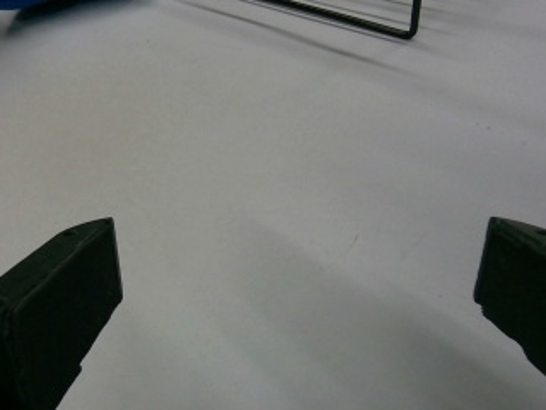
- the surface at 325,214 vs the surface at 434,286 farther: The surface at 325,214.
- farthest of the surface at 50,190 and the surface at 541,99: The surface at 50,190.
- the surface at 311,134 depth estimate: 18.4 centimetres.
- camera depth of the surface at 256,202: 16.6 centimetres.
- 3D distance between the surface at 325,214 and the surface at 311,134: 4.8 centimetres.
